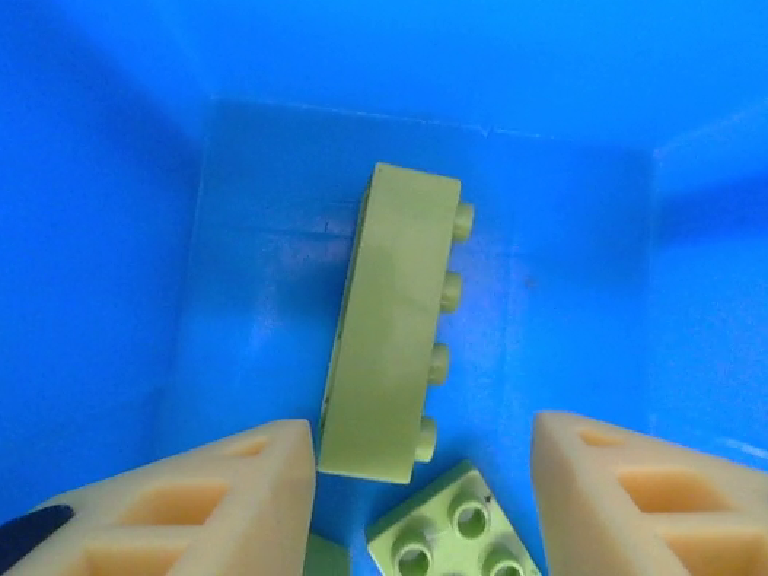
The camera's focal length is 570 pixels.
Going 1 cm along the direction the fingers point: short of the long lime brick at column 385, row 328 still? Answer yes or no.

Yes

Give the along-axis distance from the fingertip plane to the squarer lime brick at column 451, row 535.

2 cm

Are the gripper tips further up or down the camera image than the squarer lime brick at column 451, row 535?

Up

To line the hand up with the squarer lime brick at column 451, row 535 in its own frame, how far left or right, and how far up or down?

Right: 1 cm; down: 5 cm

